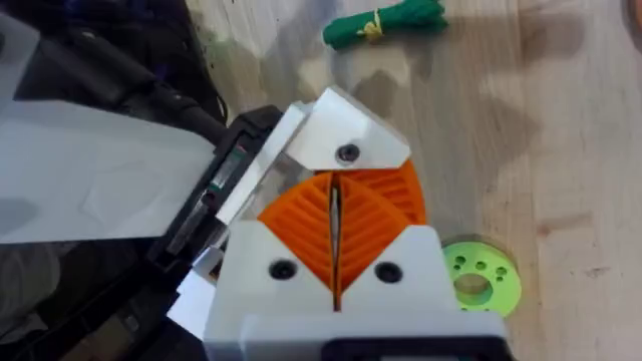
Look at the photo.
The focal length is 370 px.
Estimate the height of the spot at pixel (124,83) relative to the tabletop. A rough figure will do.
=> About 19 centimeters
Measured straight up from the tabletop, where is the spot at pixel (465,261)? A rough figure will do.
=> About 2 centimeters
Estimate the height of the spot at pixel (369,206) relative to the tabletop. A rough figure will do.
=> About 23 centimeters
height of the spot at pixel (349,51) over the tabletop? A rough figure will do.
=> About 0 centimeters
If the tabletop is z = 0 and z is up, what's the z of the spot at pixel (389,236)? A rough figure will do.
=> About 25 centimeters
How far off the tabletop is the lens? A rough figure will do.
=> About 35 centimeters
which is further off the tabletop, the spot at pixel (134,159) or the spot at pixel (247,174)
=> The spot at pixel (134,159)
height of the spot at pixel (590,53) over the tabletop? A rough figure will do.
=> About 0 centimeters
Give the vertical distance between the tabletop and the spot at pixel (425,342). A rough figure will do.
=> About 29 centimeters
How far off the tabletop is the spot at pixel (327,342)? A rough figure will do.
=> About 29 centimeters
